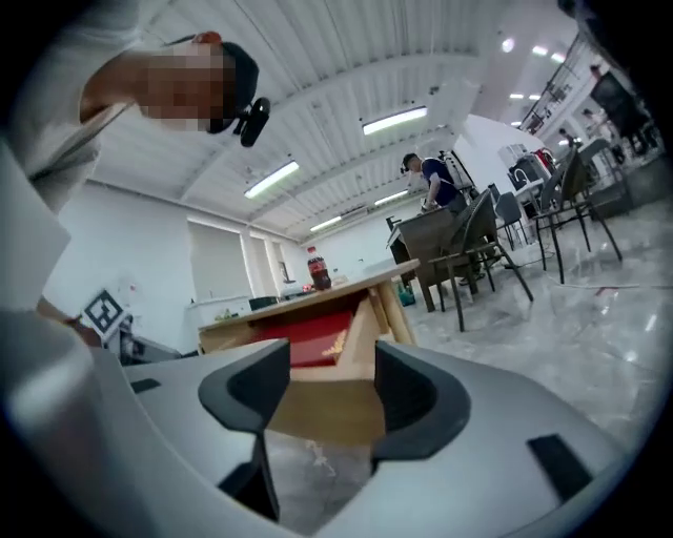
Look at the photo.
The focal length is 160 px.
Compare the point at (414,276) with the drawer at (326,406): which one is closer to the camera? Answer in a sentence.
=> It looks like the drawer at (326,406) is nearer.
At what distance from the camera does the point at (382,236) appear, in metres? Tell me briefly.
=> Around 5.33 m.
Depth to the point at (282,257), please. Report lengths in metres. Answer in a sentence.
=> It's 5.41 m away.
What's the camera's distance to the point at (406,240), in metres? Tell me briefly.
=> Roughly 1.18 m from the viewpoint.
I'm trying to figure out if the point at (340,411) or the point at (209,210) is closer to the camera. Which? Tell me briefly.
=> Going with the point at (340,411).
